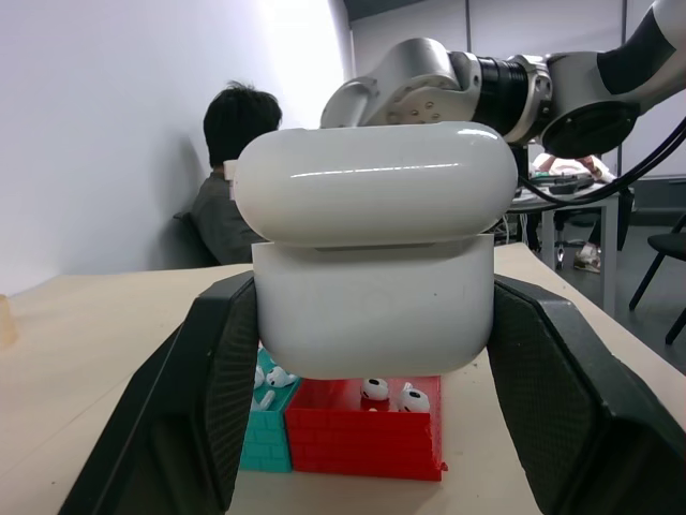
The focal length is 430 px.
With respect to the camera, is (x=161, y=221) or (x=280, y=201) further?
(x=161, y=221)

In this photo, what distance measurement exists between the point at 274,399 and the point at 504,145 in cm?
20.1

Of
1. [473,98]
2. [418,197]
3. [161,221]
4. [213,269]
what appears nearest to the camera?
[418,197]

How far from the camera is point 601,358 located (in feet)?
0.204

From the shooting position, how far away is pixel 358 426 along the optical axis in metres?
0.216

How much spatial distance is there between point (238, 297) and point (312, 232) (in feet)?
0.063

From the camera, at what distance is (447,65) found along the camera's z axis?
0.270 m

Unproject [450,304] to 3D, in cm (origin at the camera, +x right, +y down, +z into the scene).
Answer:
(2.1, 0.8, 8.2)

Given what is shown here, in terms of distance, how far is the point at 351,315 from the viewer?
84mm

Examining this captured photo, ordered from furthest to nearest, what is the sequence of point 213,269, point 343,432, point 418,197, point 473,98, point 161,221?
point 161,221 > point 213,269 > point 473,98 > point 343,432 > point 418,197

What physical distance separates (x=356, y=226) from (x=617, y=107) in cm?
30.9

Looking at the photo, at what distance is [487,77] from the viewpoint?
28.0cm

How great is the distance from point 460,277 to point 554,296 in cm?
1.7

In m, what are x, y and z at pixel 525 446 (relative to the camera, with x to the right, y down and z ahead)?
(0.032, 0.032, 0.073)

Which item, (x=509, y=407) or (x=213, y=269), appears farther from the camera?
(x=213, y=269)

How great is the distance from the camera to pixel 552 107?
0.994 feet

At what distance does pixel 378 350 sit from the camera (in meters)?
0.084

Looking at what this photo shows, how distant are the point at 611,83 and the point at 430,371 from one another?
30.4 cm

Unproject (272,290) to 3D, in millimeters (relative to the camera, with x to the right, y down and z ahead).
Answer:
(-14, 6, 87)

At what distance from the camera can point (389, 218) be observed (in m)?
0.075

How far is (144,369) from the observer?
0.214 feet

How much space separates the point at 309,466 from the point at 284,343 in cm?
17.2

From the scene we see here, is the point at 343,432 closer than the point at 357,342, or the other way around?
the point at 357,342
